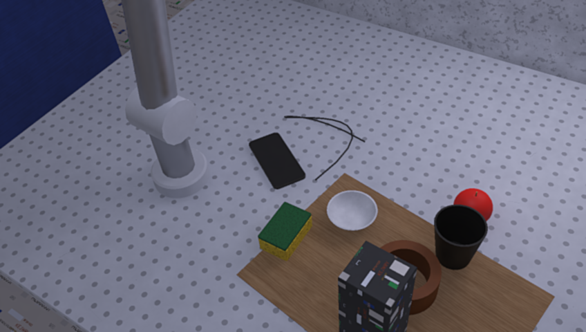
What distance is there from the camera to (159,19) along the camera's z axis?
2.803 feet

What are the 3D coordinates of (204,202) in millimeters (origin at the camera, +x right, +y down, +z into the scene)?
(-169, 69, 1069)

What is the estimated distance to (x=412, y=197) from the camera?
1.042m

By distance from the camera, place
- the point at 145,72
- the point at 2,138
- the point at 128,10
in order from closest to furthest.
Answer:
the point at 128,10
the point at 145,72
the point at 2,138

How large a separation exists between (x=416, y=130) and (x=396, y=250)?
1.105ft

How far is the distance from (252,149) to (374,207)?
0.949ft

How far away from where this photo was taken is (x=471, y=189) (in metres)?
0.971

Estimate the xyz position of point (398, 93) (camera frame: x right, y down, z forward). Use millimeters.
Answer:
(232, -161, 1242)

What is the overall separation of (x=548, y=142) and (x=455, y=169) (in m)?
0.200

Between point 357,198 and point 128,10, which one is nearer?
point 128,10

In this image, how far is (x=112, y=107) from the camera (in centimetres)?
127.6

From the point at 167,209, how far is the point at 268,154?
0.740 ft

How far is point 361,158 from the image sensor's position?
1.118 meters

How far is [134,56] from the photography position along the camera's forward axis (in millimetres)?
890

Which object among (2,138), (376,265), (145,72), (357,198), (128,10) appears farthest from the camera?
(2,138)

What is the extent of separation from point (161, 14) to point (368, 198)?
18.54 inches

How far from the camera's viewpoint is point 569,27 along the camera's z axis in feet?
3.786

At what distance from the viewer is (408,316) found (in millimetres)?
788

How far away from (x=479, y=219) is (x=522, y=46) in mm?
529

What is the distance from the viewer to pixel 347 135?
116.4cm

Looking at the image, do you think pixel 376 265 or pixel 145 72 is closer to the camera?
pixel 376 265

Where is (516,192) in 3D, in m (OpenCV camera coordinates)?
(0.410, 0.049, 1.033)

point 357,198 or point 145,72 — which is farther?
point 357,198
